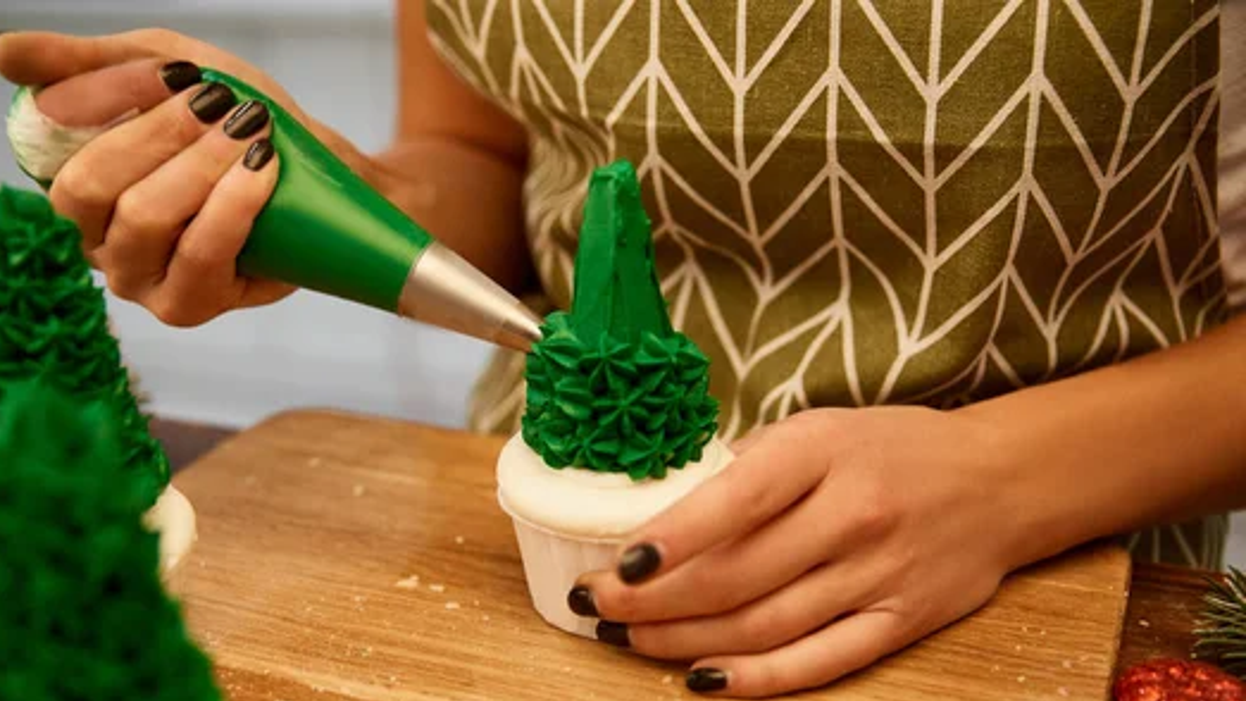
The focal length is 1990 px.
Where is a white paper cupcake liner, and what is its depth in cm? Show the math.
Location: (558, 571)
Edge pixels: (499, 494), (587, 637)
Size in the image = √((587 - 499)² + (637 - 494)²) = 168 px
True size ≈ 5.6 cm
Depth = focal length · true size / size in the image = 1990 · 5.6 / 168 = 66.3 cm
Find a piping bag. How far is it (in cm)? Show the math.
Location: (322, 232)
Edge pixels: (17, 98), (537, 323)
Size in the image = √((537 - 17)² + (323 - 98)²) = 567 px
True size ≈ 19.6 cm
Depth = focal length · true size / size in the image = 1990 · 19.6 / 567 = 68.8 cm
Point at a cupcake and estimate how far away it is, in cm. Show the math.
Location: (606, 408)
Edge pixels: (572, 633), (634, 170)
Size in the image = √((634 - 572)² + (633 - 170)²) = 467 px
True size ≈ 15.4 cm
Depth = focal length · true size / size in the image = 1990 · 15.4 / 467 = 65.6 cm
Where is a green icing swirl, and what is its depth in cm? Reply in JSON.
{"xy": [75, 649], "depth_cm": 48.8}
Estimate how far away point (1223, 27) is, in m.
0.677
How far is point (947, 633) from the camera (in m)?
0.669
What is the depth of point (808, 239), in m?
0.745
